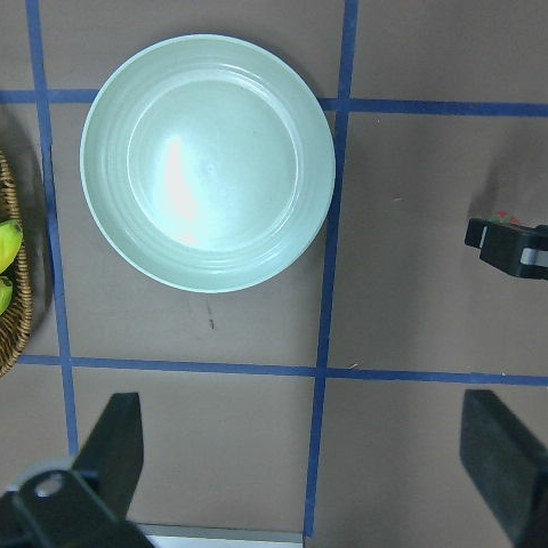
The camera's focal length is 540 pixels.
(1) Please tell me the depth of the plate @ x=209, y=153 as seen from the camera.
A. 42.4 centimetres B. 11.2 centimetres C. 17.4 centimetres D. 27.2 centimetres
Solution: A. 42.4 centimetres
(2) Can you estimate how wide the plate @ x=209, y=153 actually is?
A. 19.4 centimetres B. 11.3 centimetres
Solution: A. 19.4 centimetres
